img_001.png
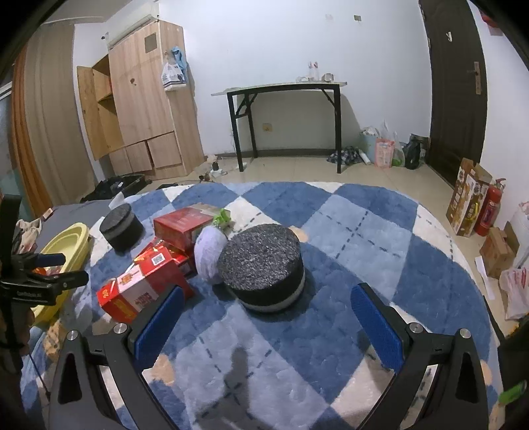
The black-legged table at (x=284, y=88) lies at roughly 1.27 meters from the camera.
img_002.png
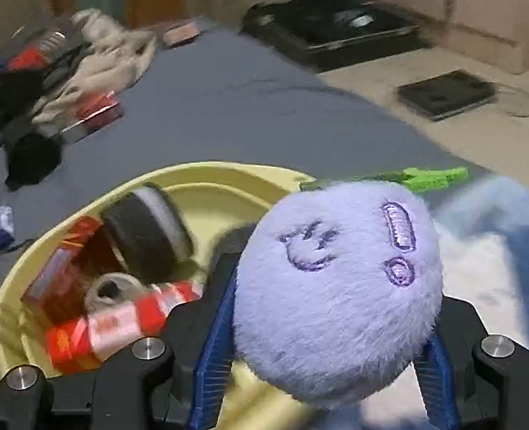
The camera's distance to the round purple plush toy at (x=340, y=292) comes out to 0.09 meters.
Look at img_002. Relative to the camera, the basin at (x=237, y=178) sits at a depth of 0.38 meters.
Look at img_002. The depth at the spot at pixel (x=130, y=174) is 0.49 meters.
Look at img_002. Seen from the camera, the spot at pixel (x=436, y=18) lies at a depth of 1.97 meters.
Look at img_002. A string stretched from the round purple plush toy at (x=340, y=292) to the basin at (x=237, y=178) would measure 0.30 meters.
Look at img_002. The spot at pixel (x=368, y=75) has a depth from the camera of 1.78 meters.
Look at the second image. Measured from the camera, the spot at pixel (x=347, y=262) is 0.09 meters away.
